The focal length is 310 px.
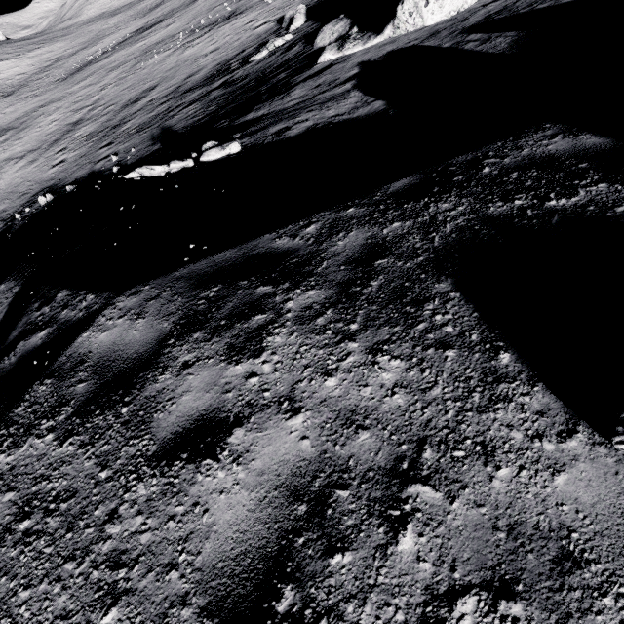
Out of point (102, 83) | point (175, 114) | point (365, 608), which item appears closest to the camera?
point (365, 608)

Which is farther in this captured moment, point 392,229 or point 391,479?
point 392,229

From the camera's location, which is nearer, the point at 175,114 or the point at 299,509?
the point at 299,509

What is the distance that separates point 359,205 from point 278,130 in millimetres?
6894

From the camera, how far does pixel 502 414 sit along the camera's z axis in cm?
195

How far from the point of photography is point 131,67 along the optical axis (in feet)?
110

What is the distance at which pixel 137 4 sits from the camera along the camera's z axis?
66500 millimetres

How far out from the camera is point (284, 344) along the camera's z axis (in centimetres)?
273

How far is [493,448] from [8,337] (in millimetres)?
6380

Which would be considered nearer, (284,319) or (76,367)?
(284,319)

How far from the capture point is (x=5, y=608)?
1995 millimetres

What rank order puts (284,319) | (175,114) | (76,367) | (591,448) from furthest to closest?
(175,114)
(76,367)
(284,319)
(591,448)

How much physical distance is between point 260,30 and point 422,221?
1215 inches

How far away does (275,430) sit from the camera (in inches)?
89.2

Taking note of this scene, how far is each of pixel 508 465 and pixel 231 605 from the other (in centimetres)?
173

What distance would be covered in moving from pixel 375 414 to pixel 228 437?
110 centimetres

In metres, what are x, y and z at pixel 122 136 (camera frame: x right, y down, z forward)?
(-12.56, -11.65, 20.66)

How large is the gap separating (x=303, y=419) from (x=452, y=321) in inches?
55.1

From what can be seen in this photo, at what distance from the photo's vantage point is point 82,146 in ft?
76.8

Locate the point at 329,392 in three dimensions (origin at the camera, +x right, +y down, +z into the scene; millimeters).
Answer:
(128, 604, 2342)

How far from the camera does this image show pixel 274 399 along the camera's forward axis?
2424 mm

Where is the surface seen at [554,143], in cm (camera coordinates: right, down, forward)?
(315, -219, 405)

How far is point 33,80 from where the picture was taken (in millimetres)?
49438
